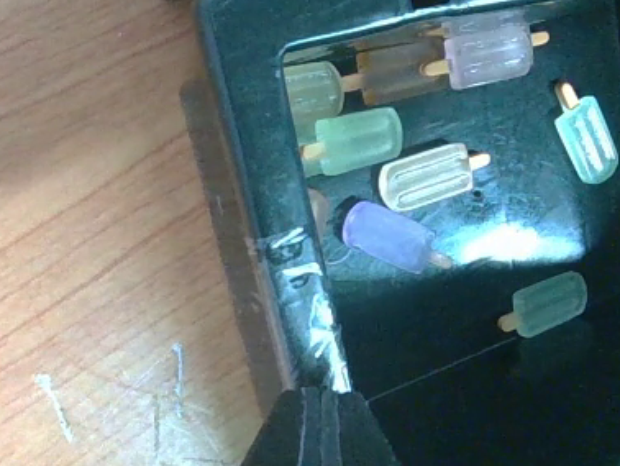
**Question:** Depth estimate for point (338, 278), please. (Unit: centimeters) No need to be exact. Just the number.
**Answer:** 18

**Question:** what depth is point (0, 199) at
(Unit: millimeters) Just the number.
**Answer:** 146

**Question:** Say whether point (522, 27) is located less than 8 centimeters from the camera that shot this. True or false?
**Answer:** False.

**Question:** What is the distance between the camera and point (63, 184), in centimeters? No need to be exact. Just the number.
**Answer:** 15

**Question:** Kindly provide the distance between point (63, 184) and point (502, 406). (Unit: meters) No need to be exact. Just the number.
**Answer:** 0.12

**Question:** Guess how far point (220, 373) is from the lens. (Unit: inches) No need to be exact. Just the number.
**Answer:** 7

